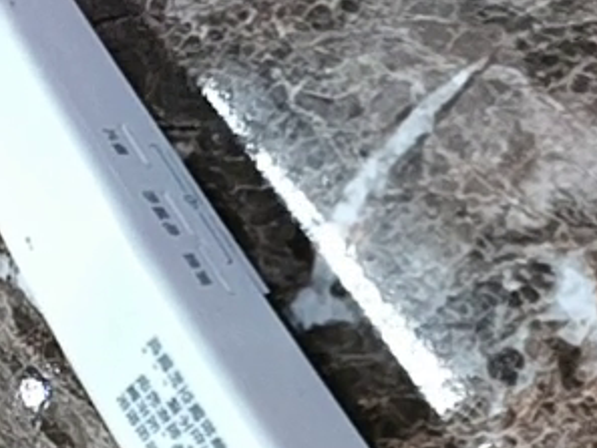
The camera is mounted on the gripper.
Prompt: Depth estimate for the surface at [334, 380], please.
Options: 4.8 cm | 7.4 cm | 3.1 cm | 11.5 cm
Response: 11.5 cm

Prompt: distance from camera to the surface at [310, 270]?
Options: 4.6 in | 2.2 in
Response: 4.6 in

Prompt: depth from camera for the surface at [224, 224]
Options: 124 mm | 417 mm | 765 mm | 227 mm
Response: 124 mm

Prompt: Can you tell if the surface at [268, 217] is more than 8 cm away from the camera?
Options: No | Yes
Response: Yes

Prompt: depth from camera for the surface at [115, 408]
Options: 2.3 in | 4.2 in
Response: 4.2 in

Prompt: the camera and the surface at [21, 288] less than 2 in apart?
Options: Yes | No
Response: No

